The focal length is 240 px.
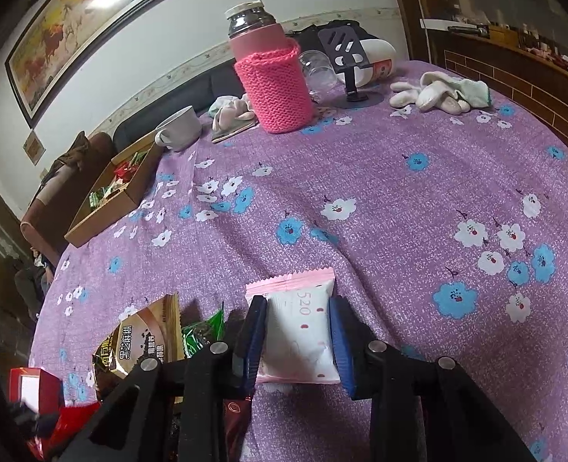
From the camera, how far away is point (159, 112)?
3.842ft

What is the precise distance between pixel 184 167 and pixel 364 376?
0.35 m

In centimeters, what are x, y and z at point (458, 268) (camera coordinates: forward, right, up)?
(11.0, 10.2, -2.1)

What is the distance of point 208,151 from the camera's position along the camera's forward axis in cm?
33.4

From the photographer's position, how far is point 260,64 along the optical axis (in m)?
0.21

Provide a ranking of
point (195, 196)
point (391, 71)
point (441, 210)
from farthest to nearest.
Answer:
1. point (391, 71)
2. point (195, 196)
3. point (441, 210)

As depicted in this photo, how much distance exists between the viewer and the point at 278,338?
10.5 cm

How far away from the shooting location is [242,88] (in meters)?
1.13

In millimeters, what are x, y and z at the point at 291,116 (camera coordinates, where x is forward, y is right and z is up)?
(273, 8, 144)

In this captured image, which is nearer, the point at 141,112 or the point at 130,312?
the point at 130,312

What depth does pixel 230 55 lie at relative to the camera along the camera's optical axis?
46.22 inches

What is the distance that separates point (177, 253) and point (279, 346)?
5.50 inches

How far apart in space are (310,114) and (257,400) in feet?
1.01

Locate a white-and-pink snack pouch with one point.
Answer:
(300, 331)

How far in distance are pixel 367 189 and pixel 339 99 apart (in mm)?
223

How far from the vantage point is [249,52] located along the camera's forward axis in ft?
0.70

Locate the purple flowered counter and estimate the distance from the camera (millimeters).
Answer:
[367, 192], 173 millimeters

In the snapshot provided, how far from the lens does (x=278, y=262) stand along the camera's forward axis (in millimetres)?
152

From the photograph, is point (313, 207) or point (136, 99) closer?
point (313, 207)
